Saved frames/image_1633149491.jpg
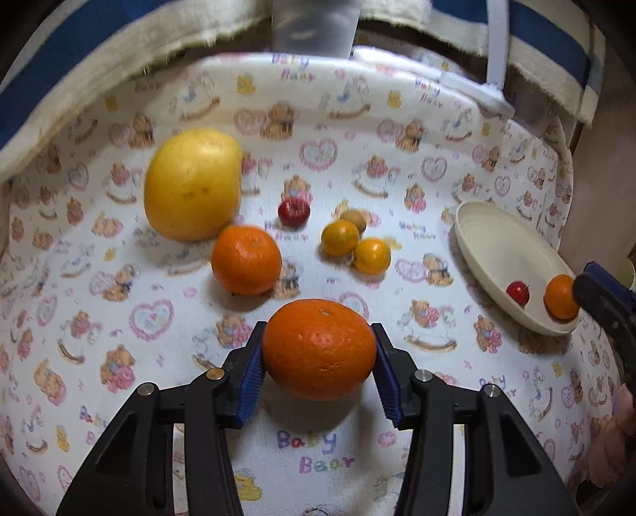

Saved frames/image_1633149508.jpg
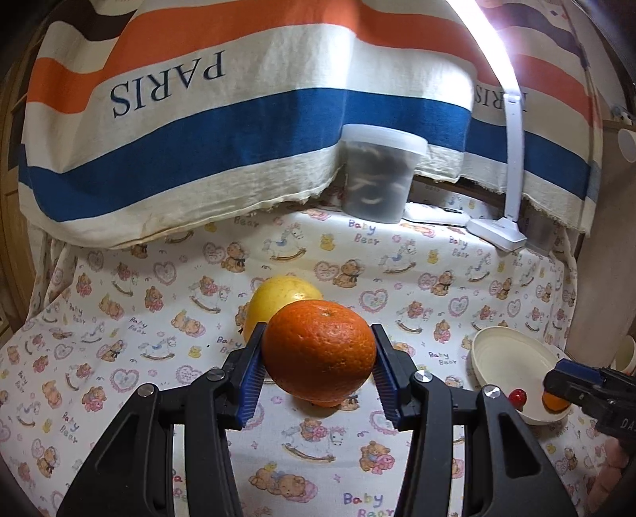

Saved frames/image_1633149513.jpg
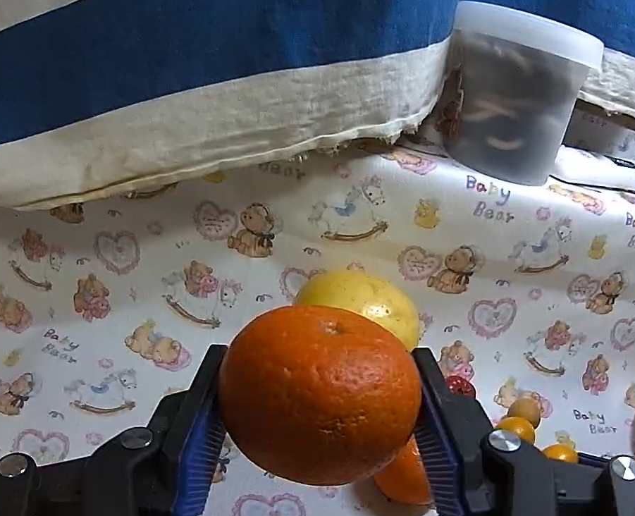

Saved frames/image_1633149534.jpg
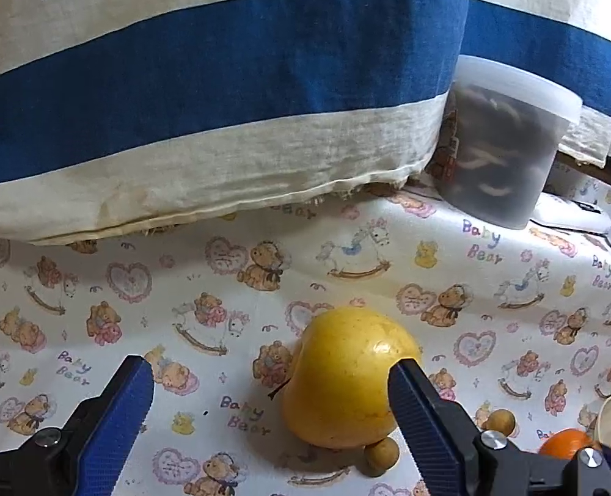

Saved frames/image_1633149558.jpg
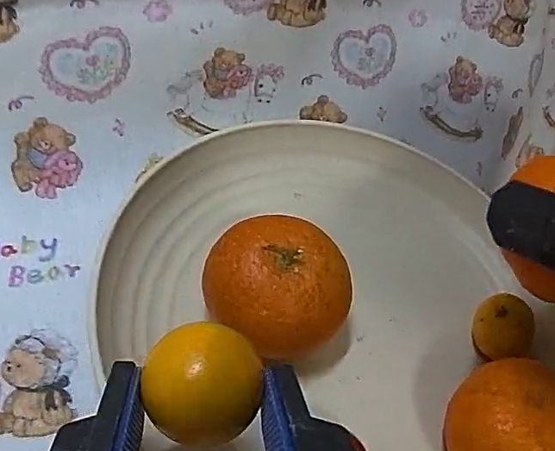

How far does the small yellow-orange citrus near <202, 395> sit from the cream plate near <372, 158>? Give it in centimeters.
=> 16.8 cm
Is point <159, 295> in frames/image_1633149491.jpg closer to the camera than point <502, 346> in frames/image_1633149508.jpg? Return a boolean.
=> true
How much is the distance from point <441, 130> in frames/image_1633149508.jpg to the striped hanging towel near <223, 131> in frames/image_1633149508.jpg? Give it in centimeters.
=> 26.2 cm
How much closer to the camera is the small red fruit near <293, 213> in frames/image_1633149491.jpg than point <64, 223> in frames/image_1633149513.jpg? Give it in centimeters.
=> 6.3 cm
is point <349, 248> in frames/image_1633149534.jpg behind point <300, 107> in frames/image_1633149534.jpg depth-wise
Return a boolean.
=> true
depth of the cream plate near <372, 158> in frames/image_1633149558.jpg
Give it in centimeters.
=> 24.8 cm
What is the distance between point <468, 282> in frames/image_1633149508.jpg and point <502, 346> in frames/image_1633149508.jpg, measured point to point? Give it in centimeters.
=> 12.5 cm
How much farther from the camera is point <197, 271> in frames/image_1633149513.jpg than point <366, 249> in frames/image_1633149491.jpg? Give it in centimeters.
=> 10.6 cm
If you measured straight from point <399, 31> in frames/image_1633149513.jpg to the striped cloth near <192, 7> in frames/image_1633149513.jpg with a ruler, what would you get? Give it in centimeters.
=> 10.3 cm
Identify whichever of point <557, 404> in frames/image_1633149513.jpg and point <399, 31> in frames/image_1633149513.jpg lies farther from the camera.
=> point <557, 404> in frames/image_1633149513.jpg
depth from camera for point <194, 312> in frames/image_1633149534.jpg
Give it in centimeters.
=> 25.1 cm
